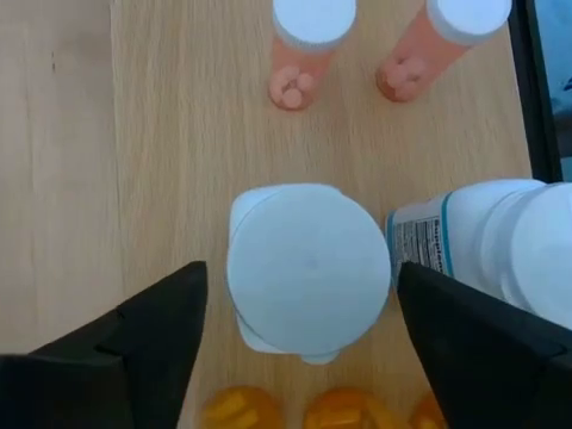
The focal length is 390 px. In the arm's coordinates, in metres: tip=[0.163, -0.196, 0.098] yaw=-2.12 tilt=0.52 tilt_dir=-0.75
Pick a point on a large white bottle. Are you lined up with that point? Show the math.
Large white bottle: pixel (309, 268)
Where the gripper would land: (302, 285)
Gap right in the image ≈ -0.003 m
Gap up in the image ≈ 0.004 m
Image right, in the arm's axes = (cos(yaw), sin(yaw)) = (cos(-2.12), sin(-2.12)) = (-0.522, -0.853)
Image up, in the arm's axes = (-sin(yaw), cos(yaw)) = (0.853, -0.522)
Move = gap right · image right + gap up · image up = -0.003 · (-0.522, -0.853) + 0.004 · (0.853, -0.522) = (0.005, 0.000) m
Target = tip + move = (0.163, -0.196) + (0.005, 0.000) = (0.168, -0.196) m
Distance to move = √(0.005² + 0.000²) = 0.005 m
Lined up (within 0.02 m)? 0.005 < 0.02, so yes
